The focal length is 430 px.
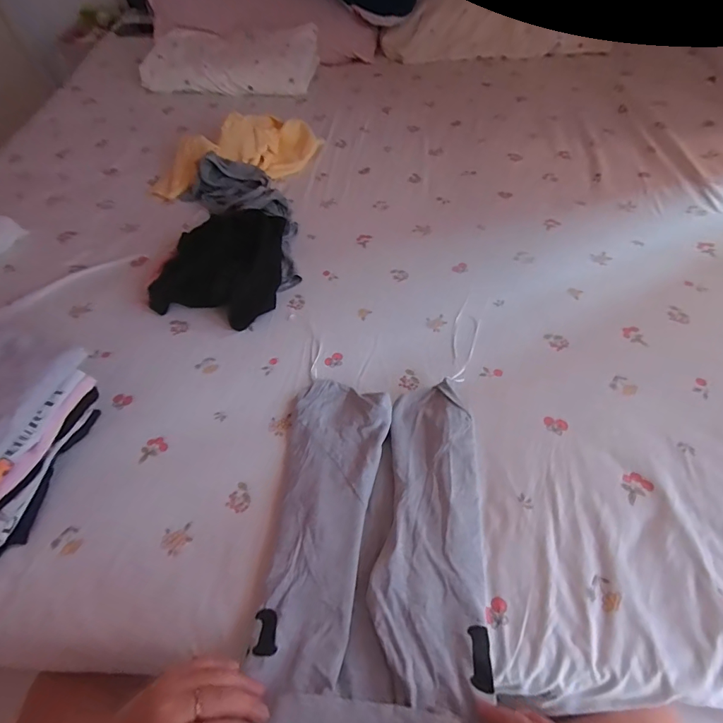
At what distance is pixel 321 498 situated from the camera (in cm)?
49.4

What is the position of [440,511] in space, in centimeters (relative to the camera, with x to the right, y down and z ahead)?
(8.8, 16.8, 47.7)

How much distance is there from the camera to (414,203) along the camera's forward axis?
0.867m

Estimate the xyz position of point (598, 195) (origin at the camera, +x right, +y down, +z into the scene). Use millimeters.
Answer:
(465, -325, 838)

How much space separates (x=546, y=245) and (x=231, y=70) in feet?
3.267

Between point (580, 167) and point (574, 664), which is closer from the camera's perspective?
point (574, 664)

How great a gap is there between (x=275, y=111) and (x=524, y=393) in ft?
3.348

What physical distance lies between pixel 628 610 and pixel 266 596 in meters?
0.360

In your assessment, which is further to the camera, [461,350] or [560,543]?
[461,350]

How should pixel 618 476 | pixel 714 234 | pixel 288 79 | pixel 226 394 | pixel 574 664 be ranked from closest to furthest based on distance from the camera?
pixel 574 664, pixel 618 476, pixel 226 394, pixel 714 234, pixel 288 79

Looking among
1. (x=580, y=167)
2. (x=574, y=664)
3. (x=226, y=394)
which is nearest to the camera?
(x=574, y=664)

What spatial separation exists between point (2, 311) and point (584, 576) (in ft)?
2.907

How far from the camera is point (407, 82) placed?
3.922 feet

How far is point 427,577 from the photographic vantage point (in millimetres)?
440

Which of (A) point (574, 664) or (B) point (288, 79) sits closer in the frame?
(A) point (574, 664)

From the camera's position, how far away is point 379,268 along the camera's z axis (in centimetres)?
76.9

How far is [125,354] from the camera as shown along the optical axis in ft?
2.187

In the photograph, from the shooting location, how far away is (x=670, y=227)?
763 mm

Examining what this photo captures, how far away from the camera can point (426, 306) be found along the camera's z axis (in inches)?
27.50

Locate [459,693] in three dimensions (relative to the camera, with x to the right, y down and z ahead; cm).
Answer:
(8.8, 29.6, 38.0)

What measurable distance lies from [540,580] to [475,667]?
0.109m

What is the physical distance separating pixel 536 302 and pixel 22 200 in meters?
1.000

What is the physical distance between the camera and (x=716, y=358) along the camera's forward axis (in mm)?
580
